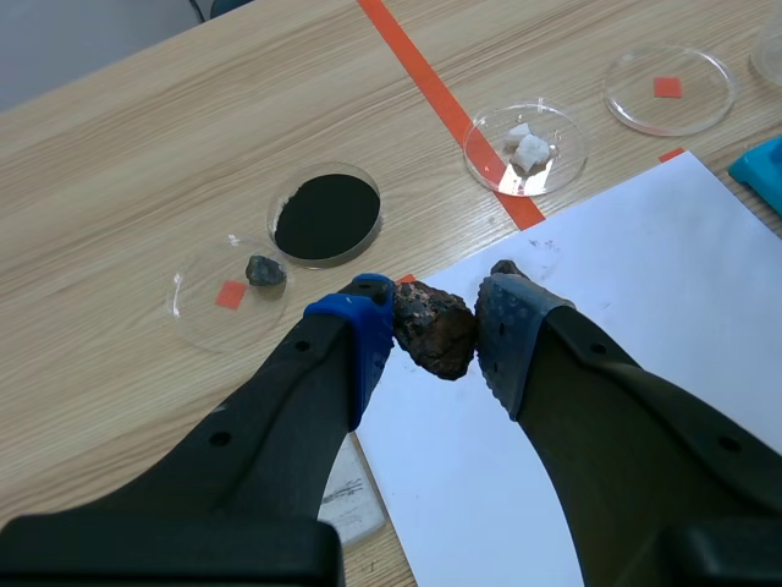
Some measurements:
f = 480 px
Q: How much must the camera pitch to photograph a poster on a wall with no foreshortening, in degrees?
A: approximately 62 deg
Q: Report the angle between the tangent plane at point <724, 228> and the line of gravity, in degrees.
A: approximately 90 deg
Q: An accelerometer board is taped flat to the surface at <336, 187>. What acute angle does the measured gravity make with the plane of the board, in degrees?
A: approximately 89 deg
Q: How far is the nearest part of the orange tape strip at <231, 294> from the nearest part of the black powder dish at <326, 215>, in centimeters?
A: approximately 4 cm
